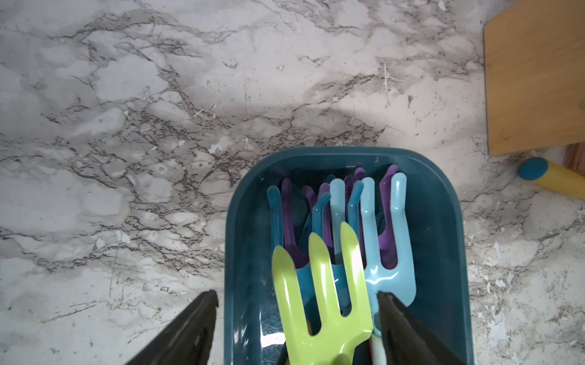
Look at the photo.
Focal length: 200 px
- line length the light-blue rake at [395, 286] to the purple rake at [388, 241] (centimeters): 3.3
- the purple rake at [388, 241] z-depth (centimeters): 17.3
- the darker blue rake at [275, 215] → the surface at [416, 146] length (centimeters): 17.0
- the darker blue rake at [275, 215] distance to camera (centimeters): 15.2
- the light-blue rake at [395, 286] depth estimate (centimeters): 16.3
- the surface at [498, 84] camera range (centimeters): 22.3
